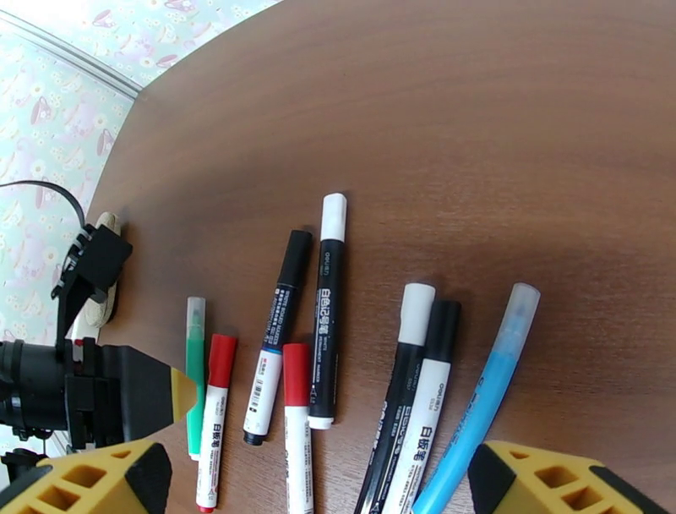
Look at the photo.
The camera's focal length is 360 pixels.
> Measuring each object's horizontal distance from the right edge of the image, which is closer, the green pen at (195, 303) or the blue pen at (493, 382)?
the blue pen
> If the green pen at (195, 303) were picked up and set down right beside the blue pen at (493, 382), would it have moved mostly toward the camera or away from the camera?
toward the camera
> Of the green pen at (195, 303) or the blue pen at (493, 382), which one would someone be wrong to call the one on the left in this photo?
the blue pen
